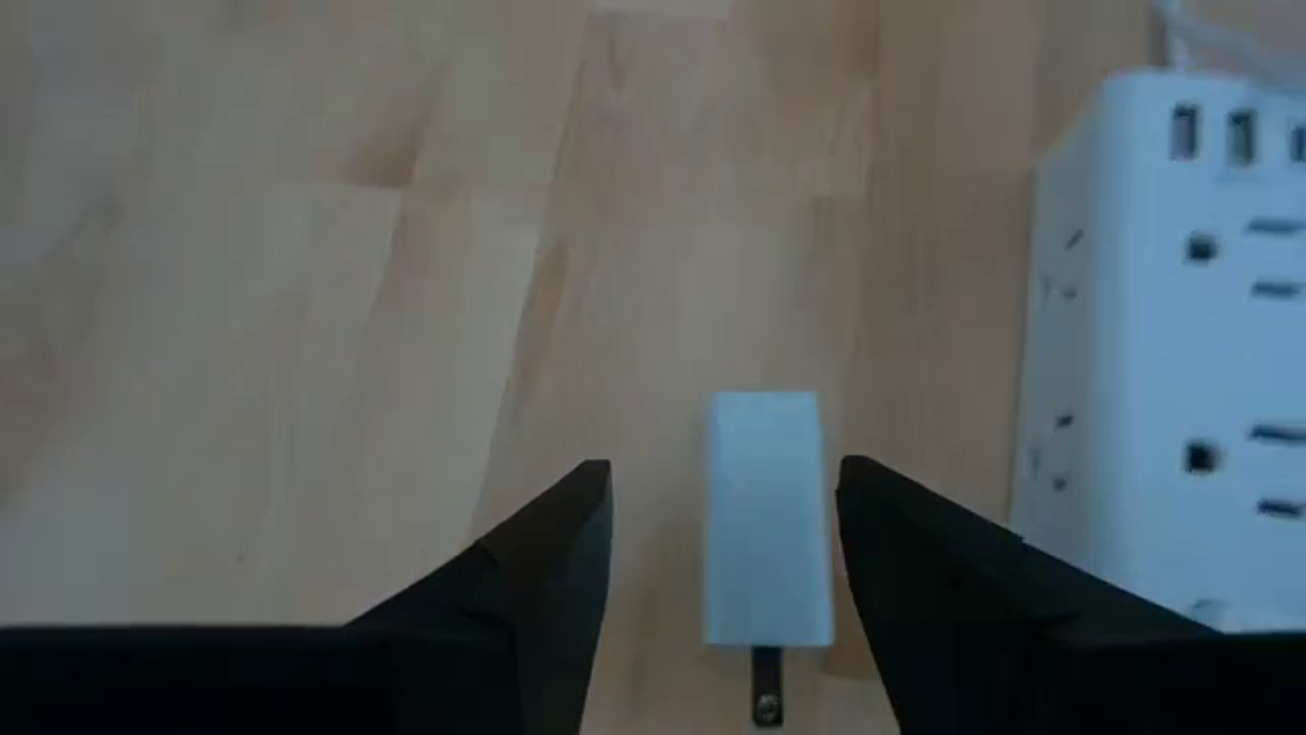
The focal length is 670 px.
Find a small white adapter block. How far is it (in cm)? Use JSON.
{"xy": [766, 513], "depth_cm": 11.5}
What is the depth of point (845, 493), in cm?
10.0
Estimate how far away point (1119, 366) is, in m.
0.120
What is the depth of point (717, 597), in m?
0.112
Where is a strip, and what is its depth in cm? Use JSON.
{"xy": [1184, 348], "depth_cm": 11.3}
